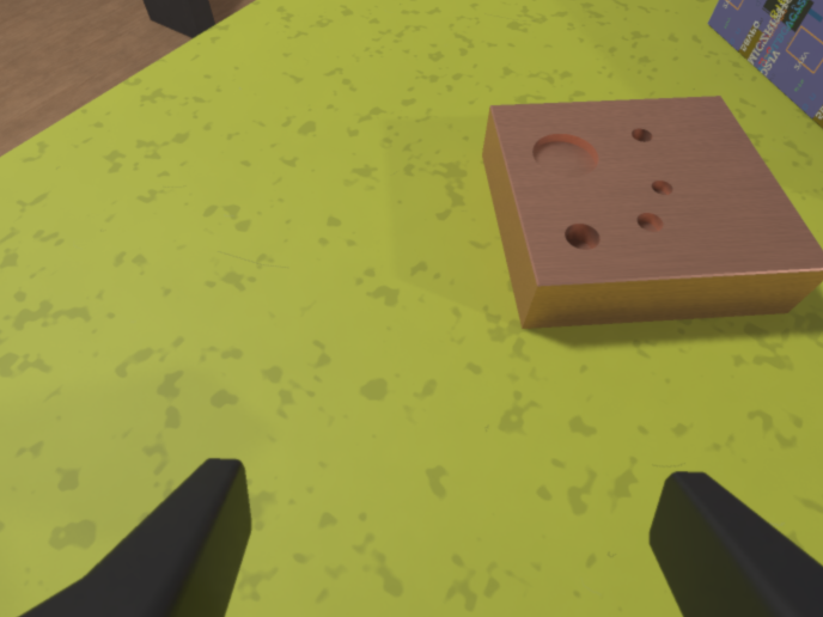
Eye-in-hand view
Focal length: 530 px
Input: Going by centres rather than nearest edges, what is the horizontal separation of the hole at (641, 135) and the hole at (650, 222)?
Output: around 4.4cm
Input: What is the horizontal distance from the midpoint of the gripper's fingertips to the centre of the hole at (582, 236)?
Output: around 10.0cm
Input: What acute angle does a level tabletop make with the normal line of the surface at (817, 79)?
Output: around 0°
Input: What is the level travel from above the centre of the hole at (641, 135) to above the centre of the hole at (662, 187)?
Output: around 2.7cm
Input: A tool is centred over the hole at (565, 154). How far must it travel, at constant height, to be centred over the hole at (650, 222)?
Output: around 3.9cm
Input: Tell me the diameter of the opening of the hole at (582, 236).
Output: around 1.1cm
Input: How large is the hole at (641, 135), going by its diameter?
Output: around 0.8cm
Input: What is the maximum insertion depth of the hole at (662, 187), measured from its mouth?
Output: around 0.4cm
